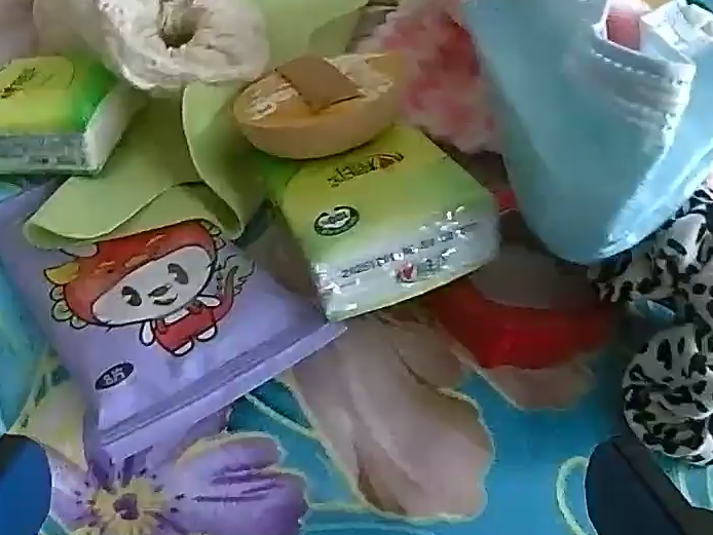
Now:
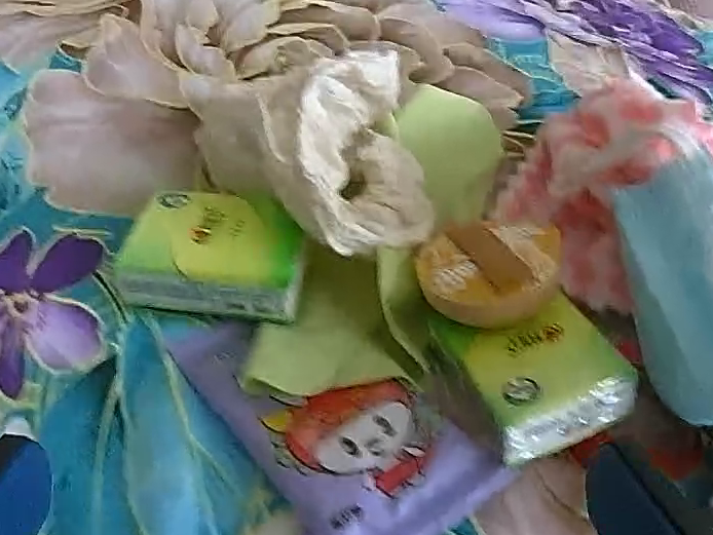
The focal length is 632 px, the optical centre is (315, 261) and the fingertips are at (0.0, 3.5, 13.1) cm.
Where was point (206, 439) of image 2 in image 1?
out of view
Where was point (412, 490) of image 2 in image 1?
[202, 345]
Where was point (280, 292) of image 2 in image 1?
[80, 137]
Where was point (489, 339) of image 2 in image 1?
[310, 171]
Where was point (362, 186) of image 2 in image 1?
[191, 34]
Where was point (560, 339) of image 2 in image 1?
[397, 166]
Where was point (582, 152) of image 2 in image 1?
out of view
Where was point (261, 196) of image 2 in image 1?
[80, 51]
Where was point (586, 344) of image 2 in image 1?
[431, 171]
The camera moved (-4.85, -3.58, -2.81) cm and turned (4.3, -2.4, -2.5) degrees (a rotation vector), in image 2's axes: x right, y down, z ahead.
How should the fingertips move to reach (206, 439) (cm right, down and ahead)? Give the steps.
In image 1: out of view, so can't triangulate
Estimated depth ≈ 19.4 cm
Right of the camera ≈ -3.5 cm
Down from the camera ≈ 5.7 cm
Offset = (right, down, depth) - fingertips = (-3.5, 5.7, 19.4) - (0.0, 3.5, 13.1) = (-3.5, 2.2, 6.3) cm
Between the fingers? no
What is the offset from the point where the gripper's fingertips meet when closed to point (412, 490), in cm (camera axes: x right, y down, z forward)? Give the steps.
In image 1: (202, 345)
Lens distortion: small
Corrected for the turn = (202, 345) rotated by (-4.3, 2.4, 2.5) degrees = (223, 389)
Shift in x = 223 - 412 = -189 px
Pixels from centre = 223 - 315 = -92 px
Depth = (focal length * move right - pixels from centre * move ahead) / shift = (632 * (-4.85) - (-92) * (-2.81)) / (-189) = (-3065.2 - 258.52) / (-189) = -3323.72 / (-189) = 17.6 cm
Right of the camera ≈ 2.9 cm
Down from the camera ≈ 6.7 cm
Offset = (right, down, depth) - fingertips = (2.9, 6.7, 17.6) - (0.0, 3.5, 13.1) = (2.9, 3.2, 4.5) cm
Between the fingers? no
